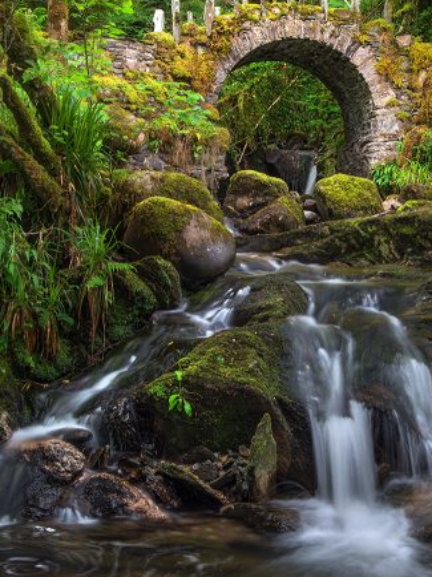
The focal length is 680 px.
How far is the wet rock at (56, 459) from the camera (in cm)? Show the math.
Opposite edges: (37, 441), (73, 481)
Actual size ≈ 34.3 cm
Size in the image = √((73 − 37)² + (481 − 441)²) = 54 px
Depth = focal length × actual size / size in the image = 680 × 34.3 / 54 = 431.9 cm
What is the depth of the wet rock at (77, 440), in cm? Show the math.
Opposite edges: (59, 432), (89, 446)
Actual size ≈ 22.8 cm
Size in the image = √((89 − 59)² + (446 − 432)²) = 33 px
Depth = focal length × actual size / size in the image = 680 × 22.8 / 33 = 469.8 cm
